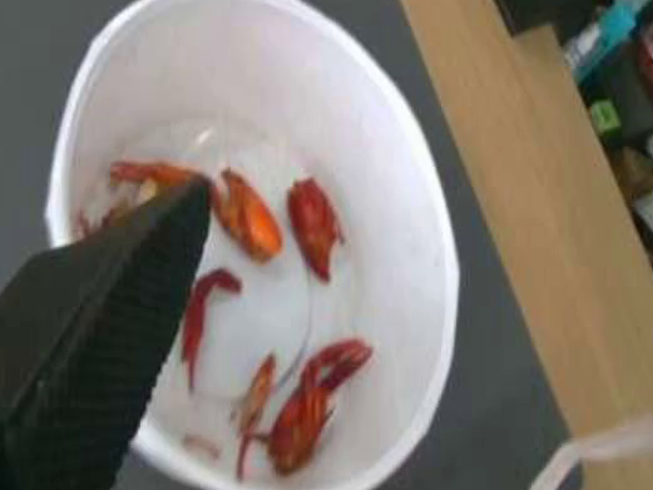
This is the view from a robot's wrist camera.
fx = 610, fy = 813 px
> Find the distance between the white bowl near column 248, row 108 and the camera. Use centimetres.
42.8 centimeters
> Find the distance between the point at column 485, row 158 and the camera. Use centimetres.
60.1 centimeters
> Find the distance between the point at column 401, row 448 and the camera. Use centimetres.
33.5 centimeters
> Find the distance between the point at column 9, row 35 and the camera. Use centimetres.
39.5 centimeters
